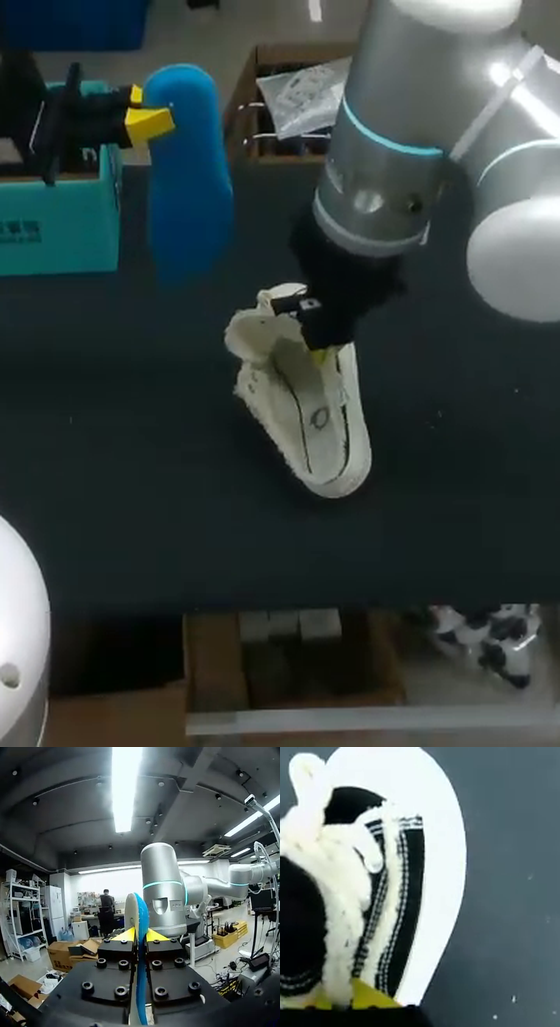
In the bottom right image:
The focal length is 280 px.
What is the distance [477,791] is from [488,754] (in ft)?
0.156

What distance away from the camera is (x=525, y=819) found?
24.8 cm

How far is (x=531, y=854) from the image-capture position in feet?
0.805

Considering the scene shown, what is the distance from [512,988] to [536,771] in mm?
212

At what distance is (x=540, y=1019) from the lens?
230 mm

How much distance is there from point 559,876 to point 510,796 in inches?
3.51

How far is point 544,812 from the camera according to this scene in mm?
253

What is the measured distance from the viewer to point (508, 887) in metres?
0.238

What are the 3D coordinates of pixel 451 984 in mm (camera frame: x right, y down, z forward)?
(30, 80, 222)

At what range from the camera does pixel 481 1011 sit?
0.223 metres

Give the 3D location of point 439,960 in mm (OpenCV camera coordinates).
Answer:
(18, 60, 222)

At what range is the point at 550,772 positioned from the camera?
0.858 ft

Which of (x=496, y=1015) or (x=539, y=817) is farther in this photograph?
(x=539, y=817)

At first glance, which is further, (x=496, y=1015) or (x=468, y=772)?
(x=468, y=772)

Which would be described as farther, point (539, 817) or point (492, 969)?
point (539, 817)

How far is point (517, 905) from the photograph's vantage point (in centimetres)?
23.8

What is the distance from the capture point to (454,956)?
0.736 ft

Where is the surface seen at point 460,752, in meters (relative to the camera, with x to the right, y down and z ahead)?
(0.047, -0.128, 0.248)

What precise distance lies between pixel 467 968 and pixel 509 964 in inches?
1.59

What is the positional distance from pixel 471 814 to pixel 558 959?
15.9 cm

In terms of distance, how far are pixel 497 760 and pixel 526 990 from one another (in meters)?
0.218
